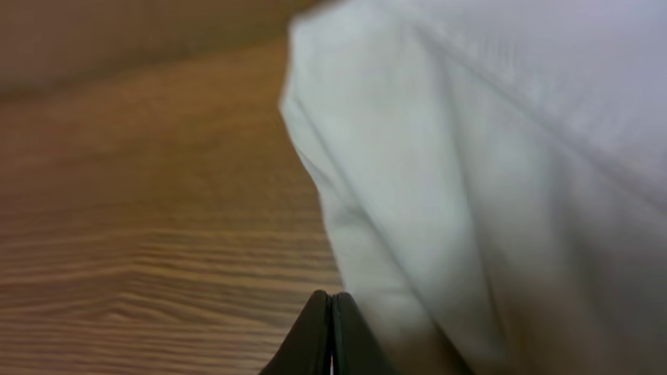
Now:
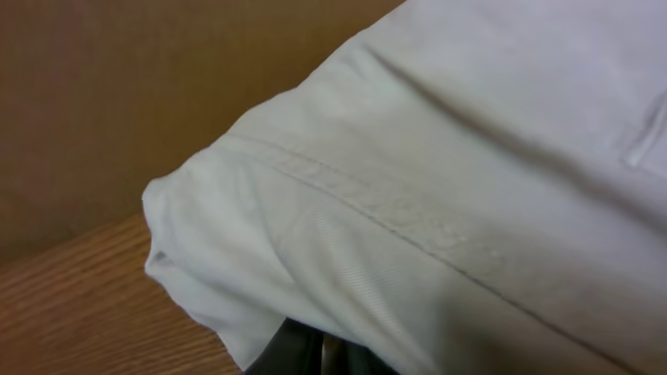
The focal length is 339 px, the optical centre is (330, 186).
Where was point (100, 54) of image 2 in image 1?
out of view
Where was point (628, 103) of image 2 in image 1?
out of view
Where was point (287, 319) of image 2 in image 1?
on the gripper
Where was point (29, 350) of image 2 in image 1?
[172, 145]
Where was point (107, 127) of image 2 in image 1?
out of view
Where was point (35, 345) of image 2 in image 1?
[176, 142]
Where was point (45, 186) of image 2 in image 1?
out of view
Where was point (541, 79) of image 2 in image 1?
out of view
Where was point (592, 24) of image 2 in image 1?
out of view
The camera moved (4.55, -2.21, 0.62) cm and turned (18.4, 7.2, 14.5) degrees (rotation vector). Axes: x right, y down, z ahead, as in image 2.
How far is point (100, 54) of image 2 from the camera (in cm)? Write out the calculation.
Match in image 1: out of view, so can't triangulate
Depth by eye ≈ 17.5 cm
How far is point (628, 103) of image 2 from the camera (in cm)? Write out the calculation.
Match in image 1: out of view, so can't triangulate
Depth by eye ≈ 14.2 cm
